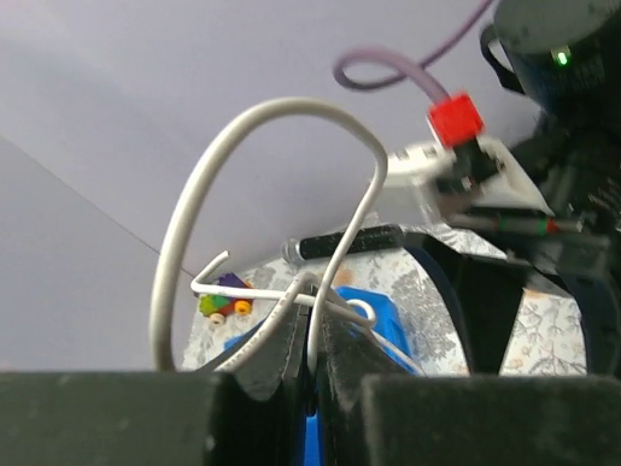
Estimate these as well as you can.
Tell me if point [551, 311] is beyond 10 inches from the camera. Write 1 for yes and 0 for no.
1

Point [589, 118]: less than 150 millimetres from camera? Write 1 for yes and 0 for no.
0

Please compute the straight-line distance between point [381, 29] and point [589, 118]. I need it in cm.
~46.2 centimetres

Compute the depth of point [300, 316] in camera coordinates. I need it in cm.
~10.9 centimetres

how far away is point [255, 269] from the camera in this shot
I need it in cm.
~95.1 centimetres

